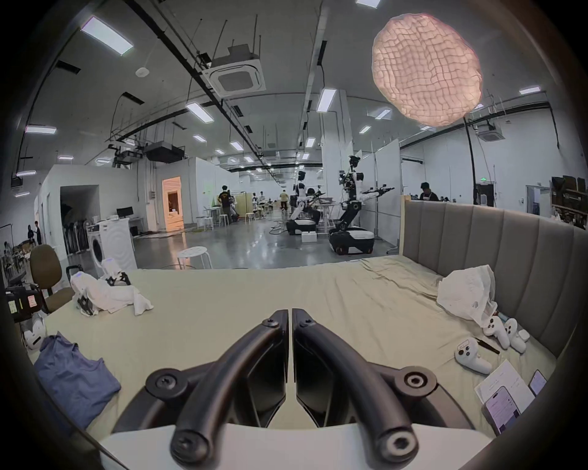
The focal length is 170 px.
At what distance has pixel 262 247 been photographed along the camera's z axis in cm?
339.8

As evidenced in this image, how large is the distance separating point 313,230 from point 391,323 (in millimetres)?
3551

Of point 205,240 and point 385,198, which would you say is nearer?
point 385,198

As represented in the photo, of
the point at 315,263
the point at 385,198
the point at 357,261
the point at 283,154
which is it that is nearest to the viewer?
the point at 357,261

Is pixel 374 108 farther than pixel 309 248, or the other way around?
pixel 374 108

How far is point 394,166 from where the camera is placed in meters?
2.301

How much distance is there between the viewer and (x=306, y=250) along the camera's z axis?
300.3 centimetres

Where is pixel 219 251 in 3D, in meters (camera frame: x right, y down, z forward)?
(-1.475, 0.317, 3.211)

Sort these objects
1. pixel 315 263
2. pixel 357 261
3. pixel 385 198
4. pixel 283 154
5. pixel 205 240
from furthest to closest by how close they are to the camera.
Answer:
1. pixel 283 154
2. pixel 205 240
3. pixel 385 198
4. pixel 315 263
5. pixel 357 261

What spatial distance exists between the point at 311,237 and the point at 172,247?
338.7cm

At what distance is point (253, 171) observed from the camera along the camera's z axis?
6.776m

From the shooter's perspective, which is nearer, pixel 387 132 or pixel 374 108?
pixel 374 108

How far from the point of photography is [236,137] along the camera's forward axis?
20.841 feet

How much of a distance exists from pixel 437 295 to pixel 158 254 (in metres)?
4.490

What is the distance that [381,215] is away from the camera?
3065 mm

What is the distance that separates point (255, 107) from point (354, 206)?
5.790 m

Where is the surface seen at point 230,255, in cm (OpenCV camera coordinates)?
(-114.4, 36.5, 296.3)

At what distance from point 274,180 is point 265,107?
302.8cm

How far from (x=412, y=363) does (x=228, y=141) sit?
8.221m

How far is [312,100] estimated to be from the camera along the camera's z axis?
4.851 meters

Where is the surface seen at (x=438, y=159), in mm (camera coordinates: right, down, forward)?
(6041, -3212, 5207)

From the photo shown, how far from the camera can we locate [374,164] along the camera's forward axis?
3034 millimetres

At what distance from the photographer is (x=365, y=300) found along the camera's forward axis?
57.4 centimetres
